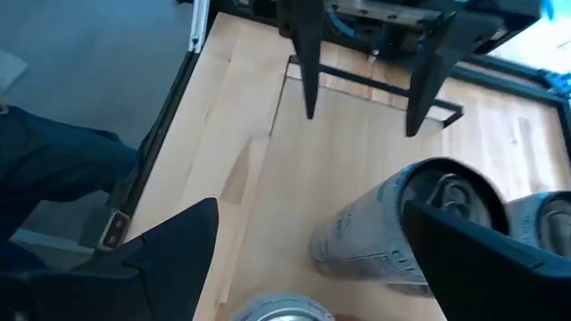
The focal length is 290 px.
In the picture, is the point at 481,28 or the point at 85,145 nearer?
the point at 481,28

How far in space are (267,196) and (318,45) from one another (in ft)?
0.49

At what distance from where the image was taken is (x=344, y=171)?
0.30 meters

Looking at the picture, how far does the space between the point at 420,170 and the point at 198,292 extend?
10.6 cm

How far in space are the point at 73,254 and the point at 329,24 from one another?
1.07m

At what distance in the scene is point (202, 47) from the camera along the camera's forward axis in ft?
1.67

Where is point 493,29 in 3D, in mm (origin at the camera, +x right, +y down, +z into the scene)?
(121, -78, 171)

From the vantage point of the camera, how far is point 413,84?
0.658ft

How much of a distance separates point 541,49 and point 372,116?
626 mm

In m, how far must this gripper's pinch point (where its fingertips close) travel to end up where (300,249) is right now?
0.16

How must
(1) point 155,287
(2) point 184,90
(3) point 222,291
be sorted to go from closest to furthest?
(1) point 155,287
(3) point 222,291
(2) point 184,90

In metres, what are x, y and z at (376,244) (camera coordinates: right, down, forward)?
(0.042, 0.042, 0.142)

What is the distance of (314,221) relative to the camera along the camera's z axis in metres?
0.27

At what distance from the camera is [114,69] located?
55.13 inches

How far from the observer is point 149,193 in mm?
397

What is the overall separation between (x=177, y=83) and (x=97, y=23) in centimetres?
142.9

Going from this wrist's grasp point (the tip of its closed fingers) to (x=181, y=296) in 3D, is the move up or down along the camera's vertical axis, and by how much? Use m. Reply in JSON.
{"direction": "down", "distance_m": 0.018}

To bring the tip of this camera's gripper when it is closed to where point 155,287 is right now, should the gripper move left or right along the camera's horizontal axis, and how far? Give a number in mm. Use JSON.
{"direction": "left", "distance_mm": 41}

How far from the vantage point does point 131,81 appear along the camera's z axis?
54.75 inches

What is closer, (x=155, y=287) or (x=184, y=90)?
(x=155, y=287)

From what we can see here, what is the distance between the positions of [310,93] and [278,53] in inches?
15.06

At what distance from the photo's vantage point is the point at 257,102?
48.4 cm

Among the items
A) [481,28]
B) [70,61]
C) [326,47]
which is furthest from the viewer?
[70,61]

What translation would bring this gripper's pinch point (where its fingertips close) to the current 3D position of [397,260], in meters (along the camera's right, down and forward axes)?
(0.039, 0.028, 0.024)

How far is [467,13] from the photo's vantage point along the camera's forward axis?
16.8cm

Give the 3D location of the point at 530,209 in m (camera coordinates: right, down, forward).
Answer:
(0.114, 0.024, 0.136)

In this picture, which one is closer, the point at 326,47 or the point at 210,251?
the point at 210,251
